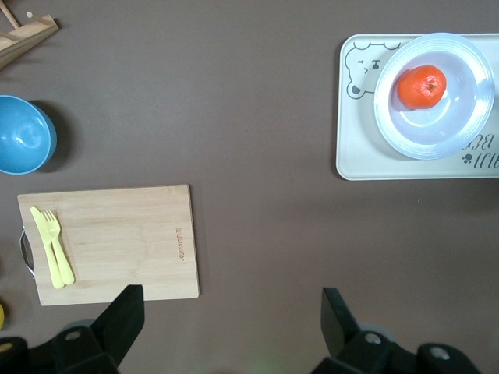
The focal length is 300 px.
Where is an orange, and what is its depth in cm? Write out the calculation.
Location: (422, 86)
Endpoints: (420, 66), (423, 108)
Size in the image = √((423 - 420)² + (108 - 66)²) = 42 px
Physical size ≈ 7.2 cm
Distance from the camera = focal length · physical size / size in the image = 300 · 7.2 / 42 = 51.4 cm
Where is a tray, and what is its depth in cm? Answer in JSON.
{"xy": [366, 157], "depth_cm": 58.6}
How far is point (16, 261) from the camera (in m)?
0.610
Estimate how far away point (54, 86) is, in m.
0.546
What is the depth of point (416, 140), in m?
0.583
